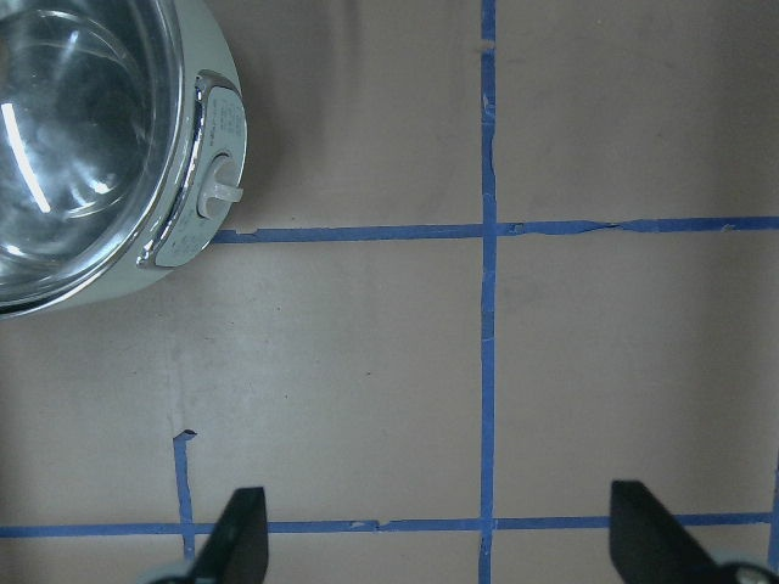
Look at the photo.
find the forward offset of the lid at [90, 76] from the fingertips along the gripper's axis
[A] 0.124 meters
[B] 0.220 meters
[B]
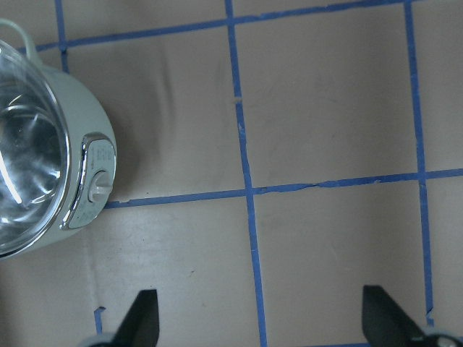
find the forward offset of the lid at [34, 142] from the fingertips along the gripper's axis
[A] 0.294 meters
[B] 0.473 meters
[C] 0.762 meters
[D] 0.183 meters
[A]
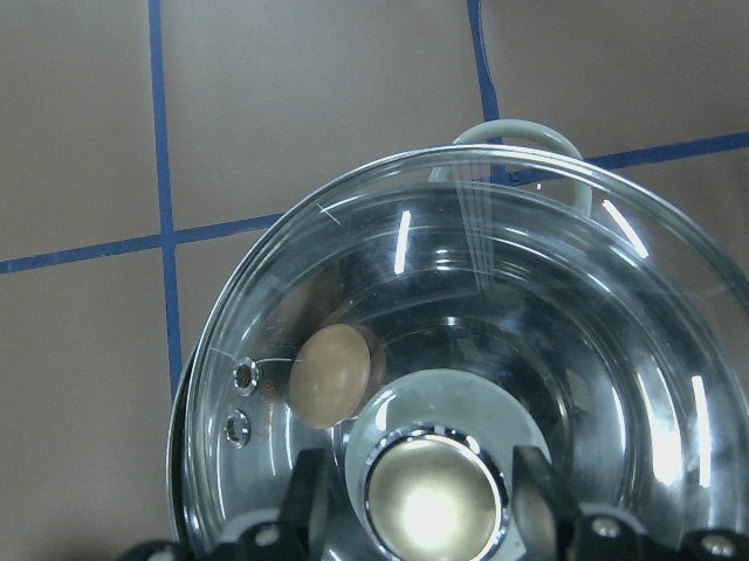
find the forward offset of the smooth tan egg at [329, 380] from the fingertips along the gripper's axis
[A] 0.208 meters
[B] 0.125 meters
[B]
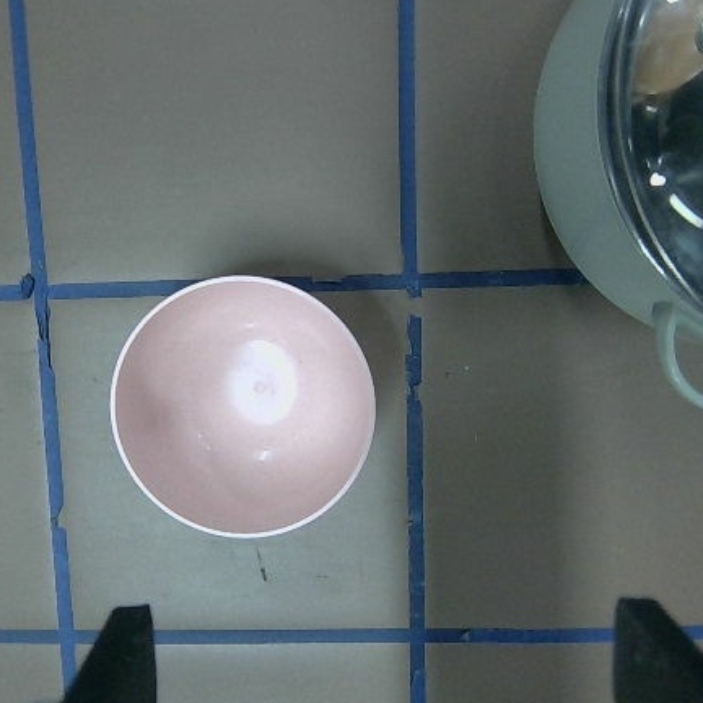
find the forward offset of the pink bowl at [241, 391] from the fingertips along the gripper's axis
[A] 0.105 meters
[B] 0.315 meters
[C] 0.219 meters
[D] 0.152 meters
[B]
